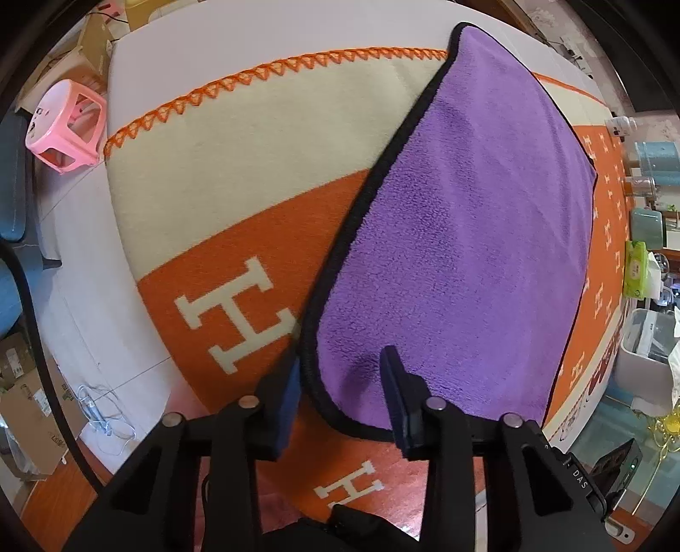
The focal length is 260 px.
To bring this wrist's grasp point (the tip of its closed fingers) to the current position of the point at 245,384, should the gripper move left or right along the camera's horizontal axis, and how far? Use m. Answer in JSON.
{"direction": "left", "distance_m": 0.044}

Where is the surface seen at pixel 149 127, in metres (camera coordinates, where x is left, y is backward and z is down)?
(0.090, -0.082, -0.076)

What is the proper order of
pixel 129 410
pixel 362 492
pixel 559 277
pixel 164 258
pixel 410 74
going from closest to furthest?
pixel 164 258
pixel 410 74
pixel 362 492
pixel 559 277
pixel 129 410

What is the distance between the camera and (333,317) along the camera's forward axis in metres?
0.115

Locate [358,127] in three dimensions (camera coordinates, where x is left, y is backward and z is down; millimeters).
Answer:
(-10, -112, -79)

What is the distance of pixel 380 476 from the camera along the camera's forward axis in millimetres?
148

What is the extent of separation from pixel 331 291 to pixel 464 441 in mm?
79

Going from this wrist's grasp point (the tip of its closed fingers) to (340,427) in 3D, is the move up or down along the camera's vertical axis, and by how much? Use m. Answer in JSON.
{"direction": "down", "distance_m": 0.038}

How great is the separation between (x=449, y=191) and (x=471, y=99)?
3.18 inches

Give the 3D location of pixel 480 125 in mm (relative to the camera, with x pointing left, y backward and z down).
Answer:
(-94, -130, -107)

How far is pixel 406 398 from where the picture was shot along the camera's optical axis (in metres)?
0.085

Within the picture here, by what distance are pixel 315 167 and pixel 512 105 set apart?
184mm

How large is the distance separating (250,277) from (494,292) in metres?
0.146

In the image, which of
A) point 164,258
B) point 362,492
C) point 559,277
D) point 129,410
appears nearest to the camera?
point 164,258

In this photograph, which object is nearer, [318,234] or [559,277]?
[318,234]

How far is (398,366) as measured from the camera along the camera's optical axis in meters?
0.102

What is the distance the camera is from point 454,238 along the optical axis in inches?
5.19

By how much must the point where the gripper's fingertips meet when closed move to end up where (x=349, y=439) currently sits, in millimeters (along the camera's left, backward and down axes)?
(-6, -4, 54)

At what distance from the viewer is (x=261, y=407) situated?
0.253 feet

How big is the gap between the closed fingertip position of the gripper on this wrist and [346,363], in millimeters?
11

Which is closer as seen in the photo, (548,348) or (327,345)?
(327,345)

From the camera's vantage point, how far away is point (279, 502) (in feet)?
0.424

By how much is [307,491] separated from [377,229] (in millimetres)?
165

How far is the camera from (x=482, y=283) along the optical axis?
0.144 meters

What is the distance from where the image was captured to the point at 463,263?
0.136 meters

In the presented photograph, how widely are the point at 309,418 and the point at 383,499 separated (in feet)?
0.381
